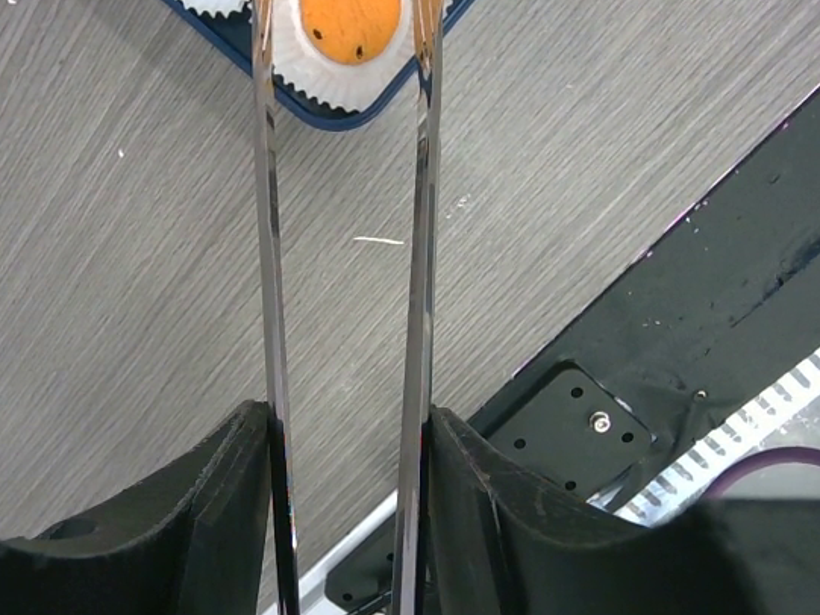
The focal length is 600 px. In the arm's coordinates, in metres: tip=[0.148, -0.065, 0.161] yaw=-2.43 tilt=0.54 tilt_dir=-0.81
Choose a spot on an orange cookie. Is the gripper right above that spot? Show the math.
Orange cookie: at (352, 14)
Where the gripper would land: (359, 272)
Gap right in the image ≈ -0.003 m
Gap up in the image ≈ 0.111 m
Image right, in the arm's axes = (cos(yaw), sin(yaw)) = (cos(-2.43), sin(-2.43)) = (-0.757, -0.653)
Image up, in the arm's axes = (-sin(yaw), cos(yaw)) = (0.653, -0.757)
Move = gap right * image right + gap up * image up = -0.003 * (-0.757, -0.653) + 0.111 * (0.653, -0.757) = (0.075, -0.082) m
Goal = tip + move = (0.148, -0.065) + (0.075, -0.082) = (0.223, -0.147) m
Length of the move = sqrt(0.075^2 + (-0.082)^2) = 0.111 m
Lined up (within 0.02 m)? 0.111 >= 0.02, so no
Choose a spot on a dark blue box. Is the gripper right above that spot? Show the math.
Dark blue box: at (331, 118)
Where the gripper would land: (359, 272)
Gap right in the image ≈ -0.009 m
Gap up in the image ≈ 0.070 m
Image right, in the arm's axes = (cos(yaw), sin(yaw)) = (cos(-2.43), sin(-2.43)) = (-0.757, -0.653)
Image up, in the arm's axes = (-sin(yaw), cos(yaw)) = (0.653, -0.757)
Move = gap right * image right + gap up * image up = -0.009 * (-0.757, -0.653) + 0.070 * (0.653, -0.757) = (0.053, -0.047) m
Goal = tip + move = (0.148, -0.065) + (0.053, -0.047) = (0.201, -0.112) m
Length of the move = sqrt(0.053^2 + (-0.047)^2) = 0.071 m
Lined up (within 0.02 m)? 0.071 >= 0.02, so no
